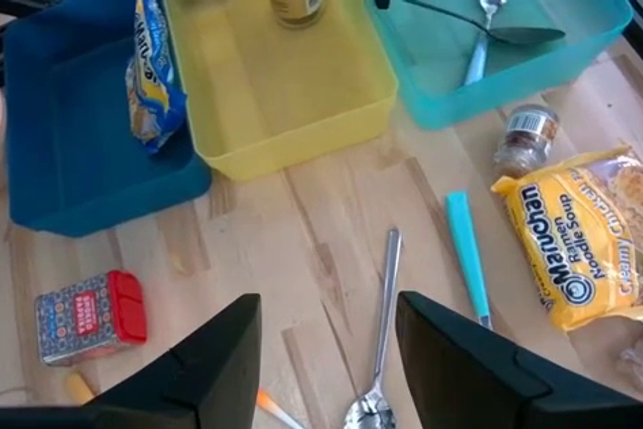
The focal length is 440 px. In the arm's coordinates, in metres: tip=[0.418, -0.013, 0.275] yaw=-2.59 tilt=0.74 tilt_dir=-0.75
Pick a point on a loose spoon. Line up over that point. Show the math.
Loose spoon: pixel (376, 394)
Where the gripper would land: (389, 374)
Gap right in the picture ≈ -0.012 m
Gap up in the picture ≈ -0.015 m
Picture right, in the arm's axes = (cos(yaw), sin(yaw)) = (cos(-2.59), sin(-2.59)) = (-0.852, -0.524)
Picture up, in the arm's axes = (-sin(yaw), cos(yaw)) = (0.524, -0.852)
Move = gap right × picture right + gap up × picture up = -0.012 × (-0.852, -0.524) + (-0.015) × (0.524, -0.852) = (0.002, 0.019) m
Target = tip + move = (0.418, -0.013) + (0.002, 0.019) = (0.420, 0.006) m
Length of the move = √(0.002² + 0.019²) = 0.019 m
Lined up already (within 0.02 m)? 0.019 < 0.02, so yes
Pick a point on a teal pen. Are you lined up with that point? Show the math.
Teal pen: pixel (467, 258)
Where the gripper would land: (389, 374)
Gap right in the picture ≈ 0.071 m
Gap up in the picture ≈ 0.093 m
Picture right, in the arm's axes = (cos(yaw), sin(yaw)) = (cos(-2.59), sin(-2.59)) = (-0.852, -0.524)
Picture up, in the arm's axes = (-sin(yaw), cos(yaw)) = (0.524, -0.852)
Move = gap right × picture right + gap up × picture up = 0.071 × (-0.852, -0.524) + 0.093 × (0.524, -0.852) = (-0.012, -0.116) m
Target = tip + move = (0.418, -0.013) + (-0.012, -0.116) = (0.406, -0.129) m
Length of the move = √((-0.012)² + (-0.116)²) = 0.117 m
Lined up (within 0.02 m)? 0.117 ≥ 0.02, so no
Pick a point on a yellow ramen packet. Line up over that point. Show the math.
Yellow ramen packet: pixel (604, 251)
Where the gripper would land: (389, 374)
Gap right in the picture ≈ 0.165 m
Gap up in the picture ≈ 0.083 m
Picture right, in the arm's axes = (cos(yaw), sin(yaw)) = (cos(-2.59), sin(-2.59)) = (-0.852, -0.524)
Picture up, in the arm's axes = (-sin(yaw), cos(yaw)) = (0.524, -0.852)
Move = gap right × picture right + gap up × picture up = 0.165 × (-0.852, -0.524) + 0.083 × (0.524, -0.852) = (-0.097, -0.157) m
Target = tip + move = (0.418, -0.013) + (-0.097, -0.157) = (0.321, -0.170) m
Length of the move = √((-0.097)² + (-0.157)²) = 0.185 m
Lined up already (within 0.02 m)? 0.185 ≥ 0.02, so no
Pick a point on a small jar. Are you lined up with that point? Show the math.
Small jar: pixel (527, 129)
Where the gripper would land: (389, 374)
Gap right in the picture ≈ 0.129 m
Gap up in the picture ≈ 0.193 m
Picture right, in the arm's axes = (cos(yaw), sin(yaw)) = (cos(-2.59), sin(-2.59)) = (-0.852, -0.524)
Picture up, in the arm's axes = (-sin(yaw), cos(yaw)) = (0.524, -0.852)
Move = gap right × picture right + gap up × picture up = 0.129 × (-0.852, -0.524) + 0.193 × (0.524, -0.852) = (-0.009, -0.232) m
Target = tip + move = (0.418, -0.013) + (-0.009, -0.232) = (0.409, -0.245) m
Length of the move = √((-0.009)² + (-0.232)²) = 0.232 m
Lined up (within 0.02 m)? 0.232 ≥ 0.02, so no
